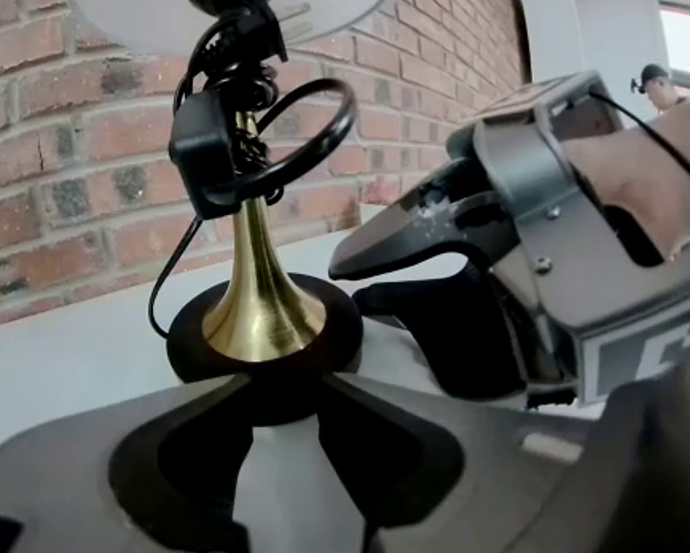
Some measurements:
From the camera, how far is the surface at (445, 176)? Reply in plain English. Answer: 121 mm from the camera.
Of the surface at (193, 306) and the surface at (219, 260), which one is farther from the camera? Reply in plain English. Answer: The surface at (219, 260) is deeper.
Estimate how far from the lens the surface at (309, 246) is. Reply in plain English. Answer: Roughly 329 mm from the viewpoint.
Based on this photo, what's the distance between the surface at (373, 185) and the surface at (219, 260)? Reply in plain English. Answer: approx 244 mm
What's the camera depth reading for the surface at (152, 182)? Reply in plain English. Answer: It's 185 mm away.
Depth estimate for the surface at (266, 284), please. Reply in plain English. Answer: 125 mm, roughly.
